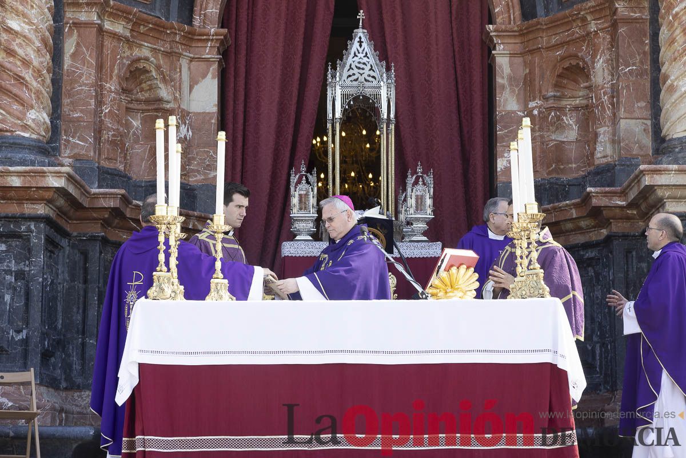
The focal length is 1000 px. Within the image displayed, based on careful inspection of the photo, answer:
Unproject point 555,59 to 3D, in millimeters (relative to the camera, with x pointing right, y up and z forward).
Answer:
(1959, 1554, 9219)

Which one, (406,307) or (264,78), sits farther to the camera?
(264,78)

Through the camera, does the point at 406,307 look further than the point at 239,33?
No

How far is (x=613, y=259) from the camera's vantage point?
26.6 feet

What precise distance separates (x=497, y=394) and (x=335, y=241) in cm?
183

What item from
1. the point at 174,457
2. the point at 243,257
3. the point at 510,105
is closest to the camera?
the point at 174,457

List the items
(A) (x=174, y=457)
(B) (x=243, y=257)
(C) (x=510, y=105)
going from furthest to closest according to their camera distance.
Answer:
(C) (x=510, y=105), (B) (x=243, y=257), (A) (x=174, y=457)

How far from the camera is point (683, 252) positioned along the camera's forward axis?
639cm

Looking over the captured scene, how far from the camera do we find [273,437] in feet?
14.6

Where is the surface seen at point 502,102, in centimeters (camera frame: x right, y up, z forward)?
(149, 118, 933)

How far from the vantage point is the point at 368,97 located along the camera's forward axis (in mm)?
9039

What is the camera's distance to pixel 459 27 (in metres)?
9.88

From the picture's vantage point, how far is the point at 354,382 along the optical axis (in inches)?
177

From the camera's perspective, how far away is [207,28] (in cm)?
944

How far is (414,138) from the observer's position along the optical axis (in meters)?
9.69

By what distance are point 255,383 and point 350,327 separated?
491 millimetres

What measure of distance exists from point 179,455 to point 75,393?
3.66 metres

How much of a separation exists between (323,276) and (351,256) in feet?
0.75

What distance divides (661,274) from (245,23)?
508 cm

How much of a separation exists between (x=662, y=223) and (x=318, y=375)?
304 centimetres

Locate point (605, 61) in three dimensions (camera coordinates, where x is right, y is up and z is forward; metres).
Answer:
(2.31, 1.47, 8.81)

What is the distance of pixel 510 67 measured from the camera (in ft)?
30.8

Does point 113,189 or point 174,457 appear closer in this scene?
point 174,457
